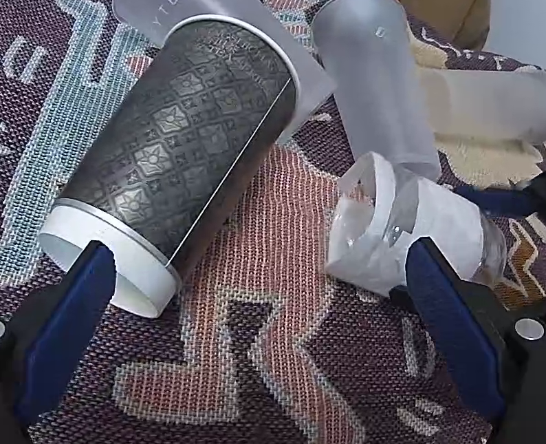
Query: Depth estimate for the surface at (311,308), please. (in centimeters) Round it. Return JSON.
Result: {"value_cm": 23}
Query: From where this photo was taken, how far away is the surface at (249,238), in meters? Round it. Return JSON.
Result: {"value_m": 0.24}
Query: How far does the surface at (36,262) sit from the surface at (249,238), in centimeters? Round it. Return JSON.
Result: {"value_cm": 12}
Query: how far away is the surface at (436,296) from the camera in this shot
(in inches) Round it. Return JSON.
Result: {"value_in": 4}
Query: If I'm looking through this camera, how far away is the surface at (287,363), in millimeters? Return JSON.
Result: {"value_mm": 210}
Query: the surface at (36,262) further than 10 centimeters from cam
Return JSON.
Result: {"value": true}
